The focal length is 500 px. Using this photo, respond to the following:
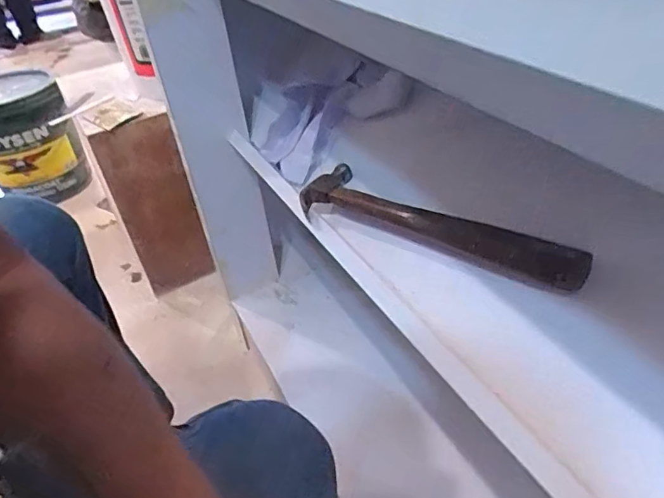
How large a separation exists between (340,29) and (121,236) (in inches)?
48.82

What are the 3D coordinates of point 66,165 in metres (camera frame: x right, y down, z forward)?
(-0.780, -0.247, 1.478)

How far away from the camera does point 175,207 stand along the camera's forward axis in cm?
108.4

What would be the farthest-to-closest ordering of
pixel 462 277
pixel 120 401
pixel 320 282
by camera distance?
pixel 320 282
pixel 462 277
pixel 120 401

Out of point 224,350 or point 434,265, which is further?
point 224,350

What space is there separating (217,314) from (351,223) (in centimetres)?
55.8

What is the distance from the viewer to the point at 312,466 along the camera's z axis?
1.325 ft

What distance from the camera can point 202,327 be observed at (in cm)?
105.1

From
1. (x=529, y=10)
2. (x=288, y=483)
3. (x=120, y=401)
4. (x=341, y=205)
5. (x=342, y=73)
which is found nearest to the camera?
(x=529, y=10)

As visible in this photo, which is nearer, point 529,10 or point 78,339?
point 529,10

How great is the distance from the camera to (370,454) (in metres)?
0.690

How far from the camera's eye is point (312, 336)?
2.853ft

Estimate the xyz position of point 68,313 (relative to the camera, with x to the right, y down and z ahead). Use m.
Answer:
(-0.152, 0.037, 0.290)

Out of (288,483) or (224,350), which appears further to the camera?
(224,350)

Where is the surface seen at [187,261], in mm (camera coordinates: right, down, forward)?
(-322, 28, 1122)

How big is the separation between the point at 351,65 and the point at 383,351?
425 millimetres

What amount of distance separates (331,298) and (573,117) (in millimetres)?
699

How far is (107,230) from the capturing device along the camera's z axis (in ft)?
4.811

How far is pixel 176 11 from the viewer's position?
2.264 feet

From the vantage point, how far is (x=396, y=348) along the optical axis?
77.6cm

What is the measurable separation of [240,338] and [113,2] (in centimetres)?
66.7

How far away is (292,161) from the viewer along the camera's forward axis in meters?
0.677

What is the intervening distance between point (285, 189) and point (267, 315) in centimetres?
33.3
